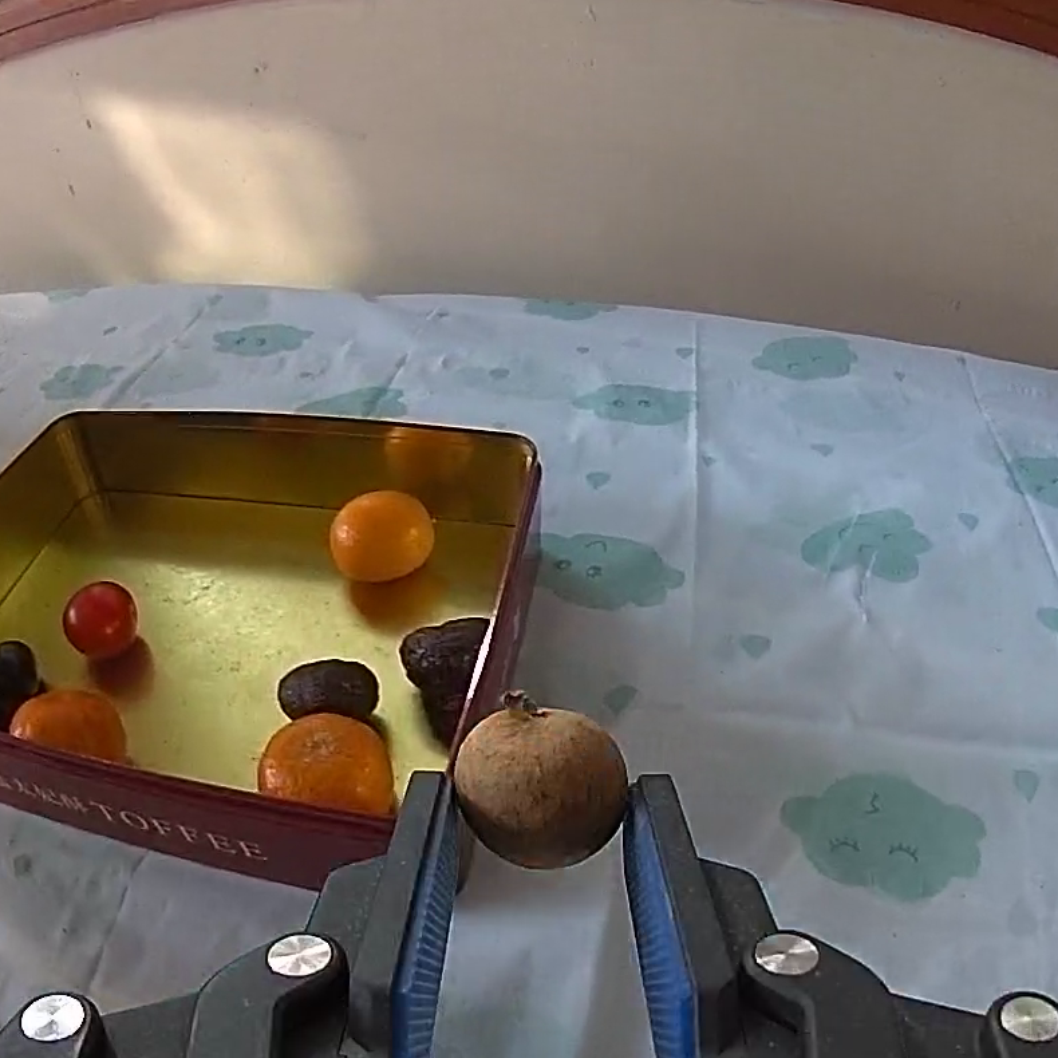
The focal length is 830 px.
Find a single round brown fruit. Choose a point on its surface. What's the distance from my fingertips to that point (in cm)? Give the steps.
Where the fingertips would meet: at (544, 815), depth ≈ 12.9 cm
Single round brown fruit: at (539, 778), depth ≈ 11.0 cm
Forward = object depth - fingertip depth = 11.0 - 12.9 = -1.9 cm
Right of the fingertips ≈ -0.1 cm
Down from the fingertips ≈ -1.1 cm
Distance = sqrt(forward^2 + right^2 + down^2) = sqrt((-1.9)^2 + (-0.1)^2 + (-1.1)^2) = 2.2 cm
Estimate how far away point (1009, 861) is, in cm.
23.3
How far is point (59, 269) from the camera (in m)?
0.703
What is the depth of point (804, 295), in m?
0.587
